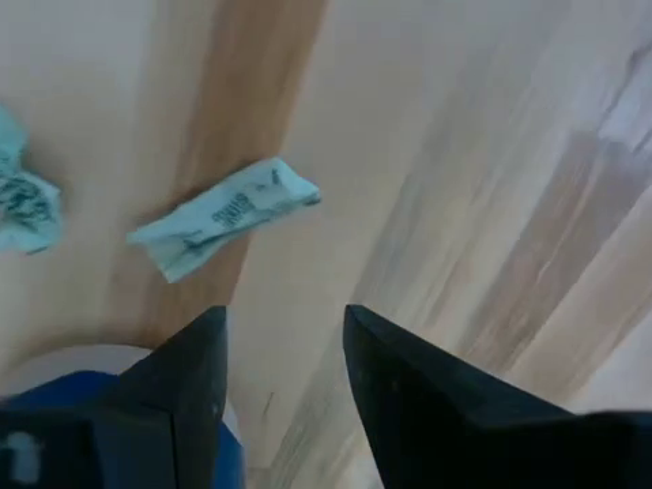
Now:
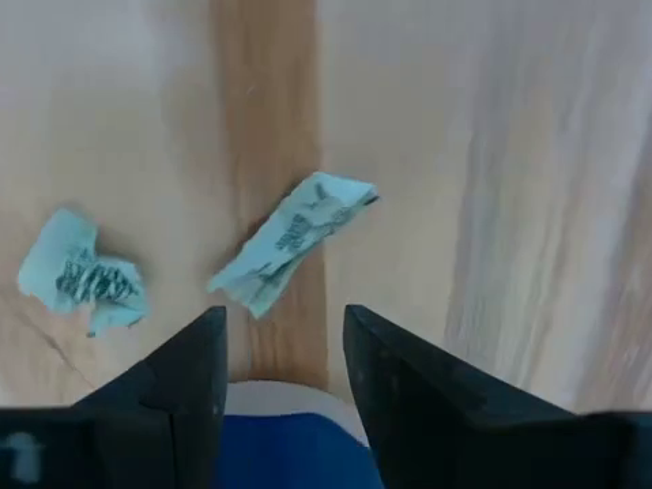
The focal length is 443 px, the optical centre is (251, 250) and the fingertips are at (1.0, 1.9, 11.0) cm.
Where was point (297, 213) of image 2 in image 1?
[241, 192]
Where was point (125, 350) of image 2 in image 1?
[14, 279]
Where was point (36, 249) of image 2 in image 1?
out of view
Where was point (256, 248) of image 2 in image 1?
[191, 213]
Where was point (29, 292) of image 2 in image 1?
out of view
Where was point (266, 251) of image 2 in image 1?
[200, 218]
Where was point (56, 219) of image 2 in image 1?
out of view
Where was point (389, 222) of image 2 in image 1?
[318, 226]
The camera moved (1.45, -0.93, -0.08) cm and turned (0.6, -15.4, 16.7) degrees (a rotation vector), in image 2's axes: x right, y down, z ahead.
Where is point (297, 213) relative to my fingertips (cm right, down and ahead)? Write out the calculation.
Match in image 1: (241, 192)
Lens distortion: small
Corrected for the turn = (241, 192) rotated by (-0.6, 15.4, -16.7) degrees = (344, 183)
Shift in x = 344 - 297 = 47 px
Pixels from centre = 344 - 251 = 93 px
Depth = (focal length × move right - pixels from centre × move ahead) / shift = (443 × 1.45 - 93 × (-0.08)) / 47 = (642.35 - (-7.44)) / 47 = 649.79 / 47 = 13.8 cm
Right of the camera = (x - centre x) × depth / focal length = (297 - 251) × 13.8 / 443 = 1.4 cm
Down from the camera = (y - centre y) × depth / focal length = (213 - 250) × 13.8 / 443 = -1.2 cm
Offset = (right, down, depth) - fingertips = (1.4, -1.2, 13.8) - (1.0, 1.9, 11.0) = (0.4, -3.1, 2.8) cm
Would the fingertips close on that exact spot? no
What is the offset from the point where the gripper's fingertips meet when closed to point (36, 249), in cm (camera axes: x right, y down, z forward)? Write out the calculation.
Match in image 1: out of view, so can't triangulate
Estimated depth ≈ 14.1 cm
Right of the camera = (x - centre x) × depth / focal length = (36 - 251) × 14.1 / 443 = -6.8 cm
Down from the camera = (y - centre y) × depth / focal length = (249 - 250) × 14.1 / 443 = 0.0 cm
Offset = (right, down, depth) - fingertips = (-6.8, 0.0, 14.1) - (1.0, 1.9, 11.0) = (-7.8, -1.9, 3.1) cm
Would the fingertips close on that exact spot? no
